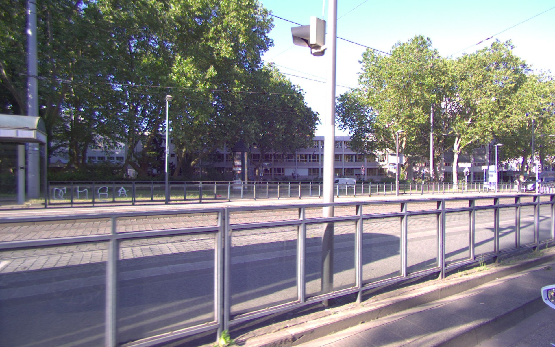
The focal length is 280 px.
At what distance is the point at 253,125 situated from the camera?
1056 inches

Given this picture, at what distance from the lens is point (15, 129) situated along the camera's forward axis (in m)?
8.98

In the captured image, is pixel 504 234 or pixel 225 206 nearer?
pixel 504 234

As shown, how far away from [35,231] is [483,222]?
11.7 metres

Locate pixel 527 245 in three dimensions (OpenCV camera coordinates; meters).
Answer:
(4.31, 1.18, 4.95)

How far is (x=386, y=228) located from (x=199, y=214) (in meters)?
6.78

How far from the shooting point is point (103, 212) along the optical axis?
9220mm

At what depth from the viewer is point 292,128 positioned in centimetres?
2913

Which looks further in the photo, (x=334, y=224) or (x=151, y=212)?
(x=151, y=212)

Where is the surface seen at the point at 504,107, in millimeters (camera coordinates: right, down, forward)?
(29076, -8442, 36828)

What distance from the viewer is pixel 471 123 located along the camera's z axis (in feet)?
140

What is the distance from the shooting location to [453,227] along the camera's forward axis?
6.73 m

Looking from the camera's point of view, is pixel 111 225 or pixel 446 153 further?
pixel 446 153

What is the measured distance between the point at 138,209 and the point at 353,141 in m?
38.7

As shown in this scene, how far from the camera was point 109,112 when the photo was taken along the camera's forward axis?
25.5 metres

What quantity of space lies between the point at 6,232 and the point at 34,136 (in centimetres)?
370

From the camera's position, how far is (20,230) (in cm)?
754

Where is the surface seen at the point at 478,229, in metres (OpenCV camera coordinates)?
(4.62, 1.20, 6.61)

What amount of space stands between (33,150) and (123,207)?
10.5 meters

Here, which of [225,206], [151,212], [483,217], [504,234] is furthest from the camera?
[225,206]

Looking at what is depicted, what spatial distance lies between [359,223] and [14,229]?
31.7 feet

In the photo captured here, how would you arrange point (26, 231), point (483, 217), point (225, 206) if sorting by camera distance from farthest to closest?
point (225, 206) → point (483, 217) → point (26, 231)

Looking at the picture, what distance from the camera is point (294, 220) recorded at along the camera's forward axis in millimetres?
9456
